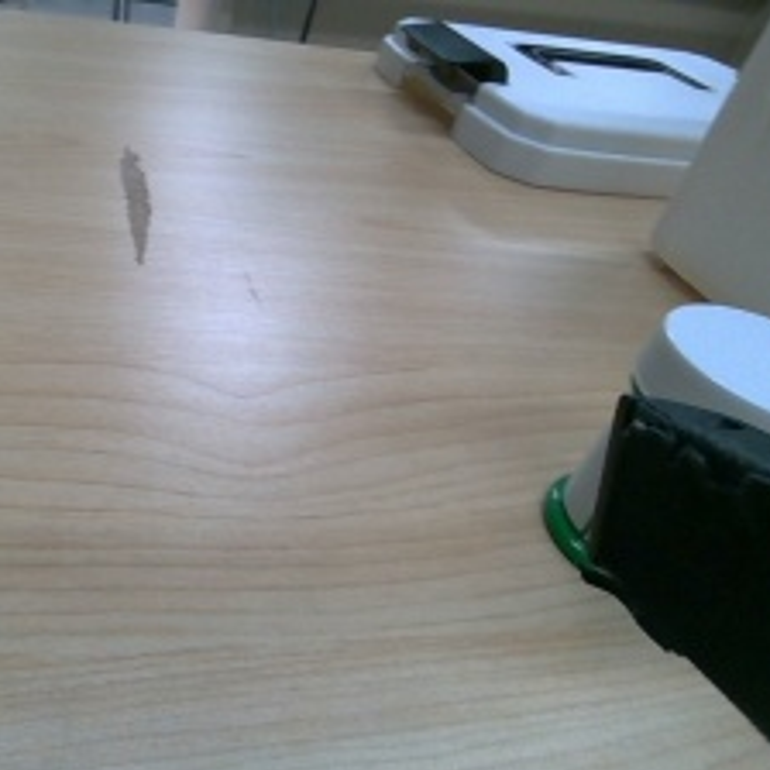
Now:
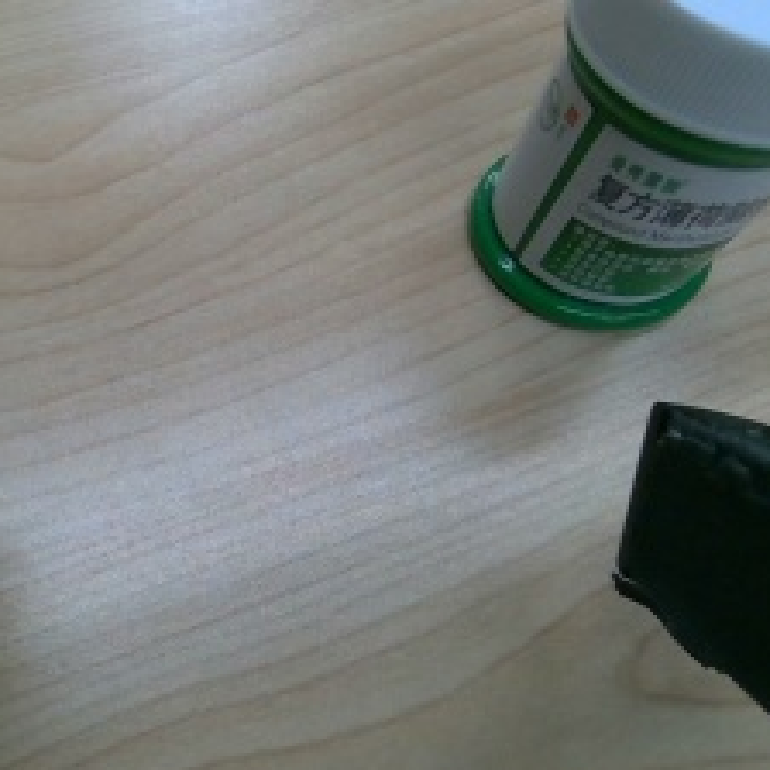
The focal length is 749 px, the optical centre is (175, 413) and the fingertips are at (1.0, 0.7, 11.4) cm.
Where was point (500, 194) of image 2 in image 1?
[569, 497]
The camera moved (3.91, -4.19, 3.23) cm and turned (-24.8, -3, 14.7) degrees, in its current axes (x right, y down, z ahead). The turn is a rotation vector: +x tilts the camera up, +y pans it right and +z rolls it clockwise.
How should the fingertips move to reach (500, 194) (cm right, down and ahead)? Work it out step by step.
In image 1: (569, 497)
Lens distortion: small
With the camera's turn undone = (569, 497) rotated by (24.8, 3, -14.7) degrees = (620, 41)
Disparity in y = 41 - 194 = -153 px
Pixels from centre = 41 - 413 = -372 px
Depth = (focal length * move down - pixels from centre * move ahead) / disparity = (749 * (-4.19) - (-372) * 3.23) / (-153) = (-3138.31 - (-1201.56)) / (-153) = -1936.75 / (-153) = 12.7 cm
Right of the camera = (x - centre x) * depth / focal length = (500 - 175) * 12.7 / 749 = 5.5 cm
Down from the camera = (y - centre y) * depth / focal length = (194 - 413) * 12.7 / 749 = -3.7 cm
Offset = (right, down, depth) - fingertips = (5.5, -3.7, 12.7) - (1.0, 0.7, 11.4) = (4.5, -4.4, 1.3) cm
Would closing now pinch that exact spot? no
